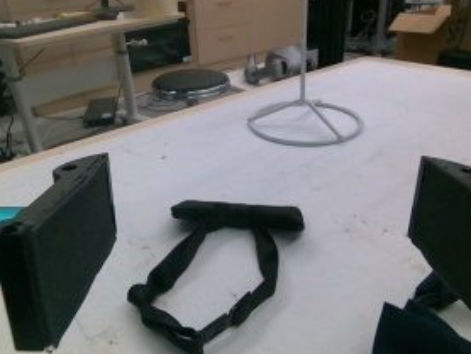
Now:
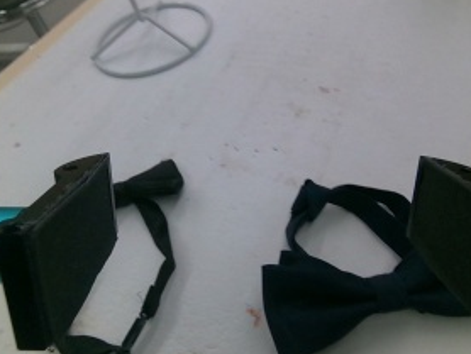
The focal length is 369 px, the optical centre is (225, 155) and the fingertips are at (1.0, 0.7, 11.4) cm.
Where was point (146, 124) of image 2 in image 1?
[280, 177]
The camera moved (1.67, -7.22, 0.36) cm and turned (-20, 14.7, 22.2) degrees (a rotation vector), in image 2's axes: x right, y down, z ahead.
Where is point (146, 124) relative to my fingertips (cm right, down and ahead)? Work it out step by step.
Same point in image 1: (280, 177)
Lens distortion: small
With the camera's turn undone = (280, 177) rotated by (20, -14.7, -22.2) degrees = (165, 43)
Shift in y = 43 − 124 = -81 px
Pixels from centre = 43 − 155 = -112 px
Depth = (focal length × move down − pixels from centre × move ahead) ÷ shift = (369 × (-7.22) − (-112) × 0.36) ÷ (-81) = (-2664.18 − (-40.32)) ÷ (-81) = -2623.86 ÷ (-81) = 32.4 cm
Right of the camera = (x − centre x) × depth ÷ focal length = (146 − 225) × 32.4 ÷ 369 = -6.9 cm
Down from the camera = (y − centre y) × depth ÷ focal length = (124 − 155) × 32.4 ÷ 369 = -2.7 cm
Offset = (right, down, depth) − fingertips = (-6.9, -2.7, 32.4) − (1.0, 0.7, 11.4) = (-7.9, -3.4, 21.0) cm
Between the fingers? no
